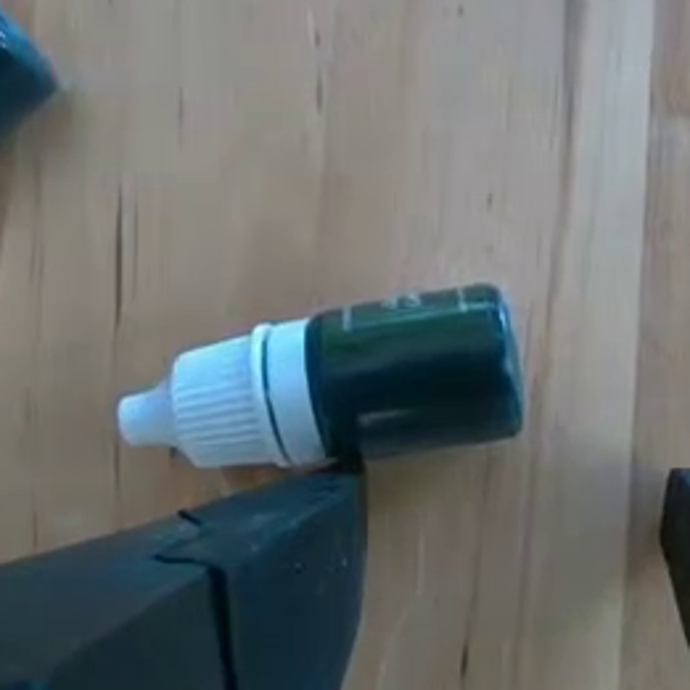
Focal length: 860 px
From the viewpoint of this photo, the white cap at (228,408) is 103 mm away.
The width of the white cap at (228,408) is 15 mm.
